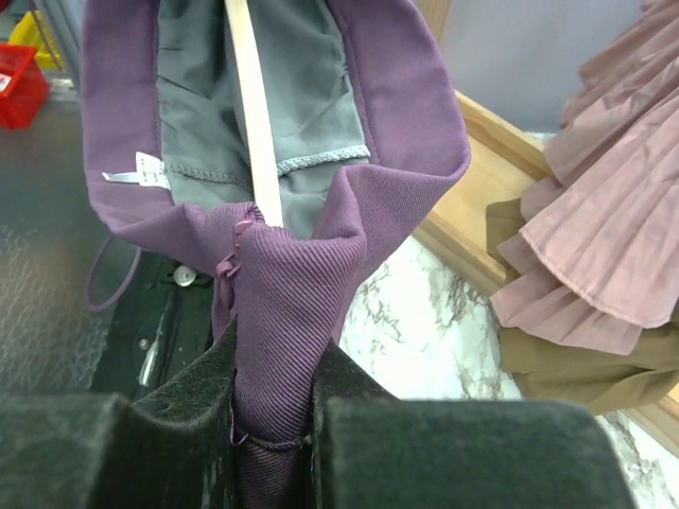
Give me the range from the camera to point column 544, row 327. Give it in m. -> ~0.419m
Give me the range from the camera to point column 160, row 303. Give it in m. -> ~0.564m
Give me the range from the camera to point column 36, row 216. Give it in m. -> ~0.626m
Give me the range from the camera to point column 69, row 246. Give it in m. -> ~0.601m
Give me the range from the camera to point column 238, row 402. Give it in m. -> ~0.073m
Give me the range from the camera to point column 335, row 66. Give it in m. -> ~0.174m
